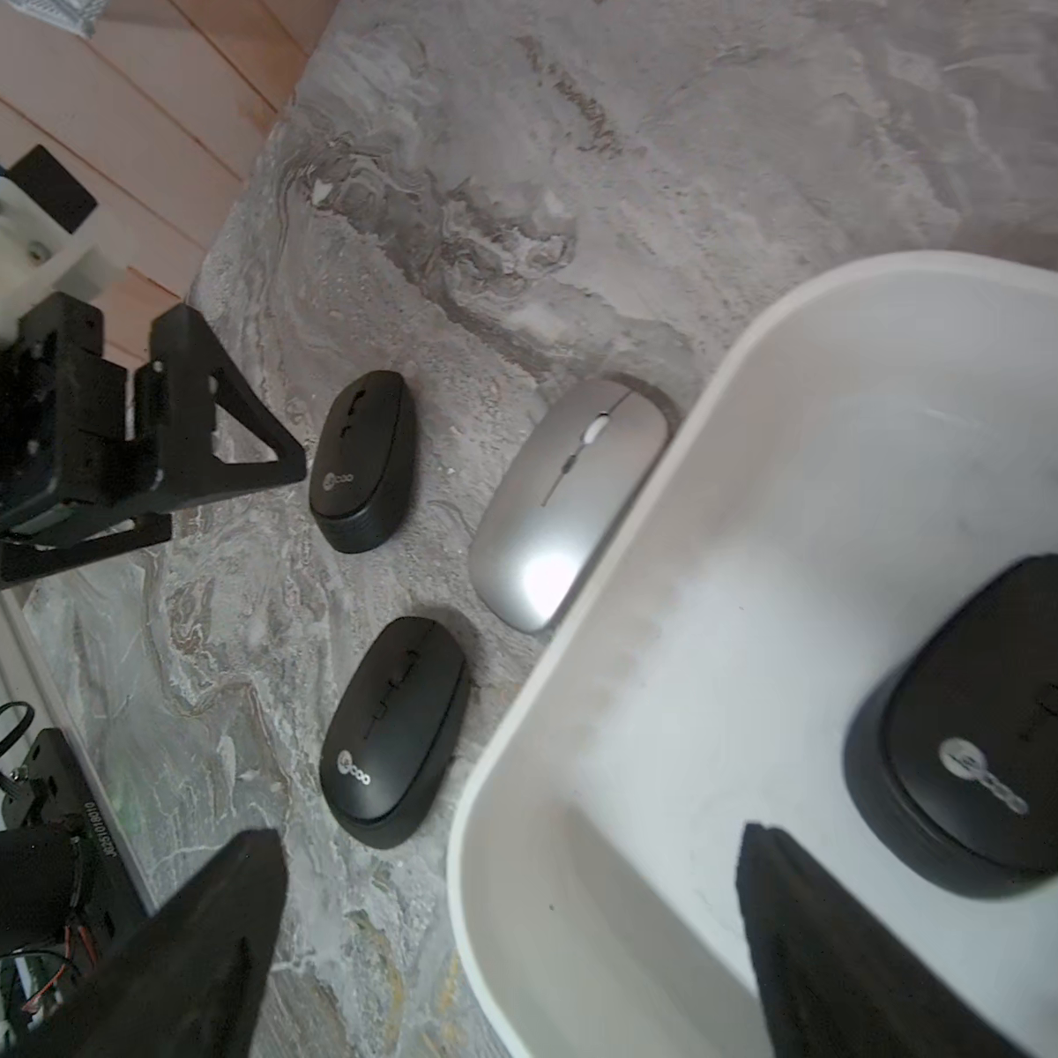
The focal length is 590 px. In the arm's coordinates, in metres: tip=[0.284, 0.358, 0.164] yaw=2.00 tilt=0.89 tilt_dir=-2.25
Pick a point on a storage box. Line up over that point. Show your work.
Storage box: at (756, 476)
Where the gripper would land: (710, 782)
Offset right in the picture ~ 0.029 m
Offset up in the picture ~ 0.106 m
Picture right, in the arm's axes = (cos(yaw), sin(yaw)) = (cos(2.00), sin(2.00)) = (-0.416, 0.909)
Picture up, in the arm's axes = (-sin(yaw), cos(yaw)) = (-0.909, -0.416)
Move = offset right * picture right + offset up * picture up = 0.029 * (-0.416, 0.909) + 0.106 * (-0.909, -0.416) = (-0.108, -0.018) m
Target = tip + move = (0.284, 0.358) + (-0.108, -0.018) = (0.176, 0.340) m
Distance to move = sqrt((-0.108)**2 + (-0.018)**2) = 0.109 m
Lined up before the move (within 0.02 m)? 0.109 >= 0.02, so no
